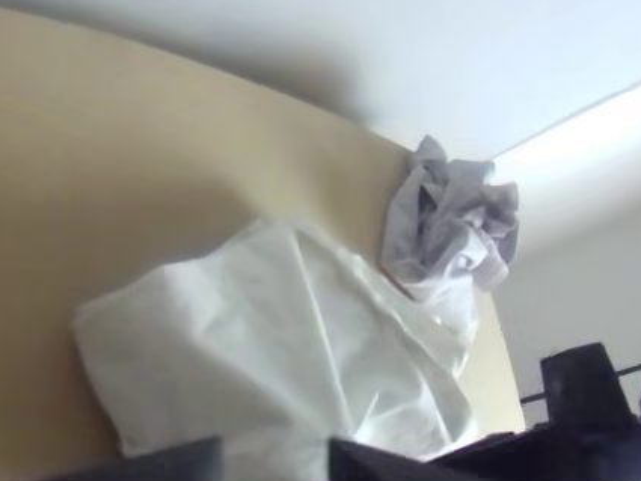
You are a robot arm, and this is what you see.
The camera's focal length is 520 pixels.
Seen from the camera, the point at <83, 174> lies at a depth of 36 cm.
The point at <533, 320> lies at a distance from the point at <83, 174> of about 194 cm.
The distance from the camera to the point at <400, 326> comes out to 40 cm.
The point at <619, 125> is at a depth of 111 cm.
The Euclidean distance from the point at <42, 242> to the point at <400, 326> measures 27 cm.
